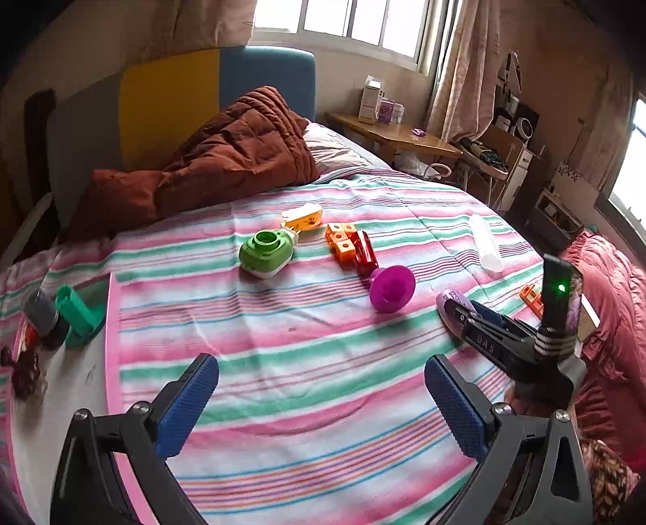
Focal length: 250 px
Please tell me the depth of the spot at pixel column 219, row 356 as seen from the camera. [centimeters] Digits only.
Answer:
21.1
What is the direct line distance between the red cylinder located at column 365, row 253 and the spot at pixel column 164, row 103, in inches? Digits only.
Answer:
33.8
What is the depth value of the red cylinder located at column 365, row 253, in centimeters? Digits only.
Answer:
31.3
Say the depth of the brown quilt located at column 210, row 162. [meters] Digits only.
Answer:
0.349
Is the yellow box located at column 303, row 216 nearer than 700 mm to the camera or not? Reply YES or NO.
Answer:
YES
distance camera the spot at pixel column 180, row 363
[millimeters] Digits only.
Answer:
197
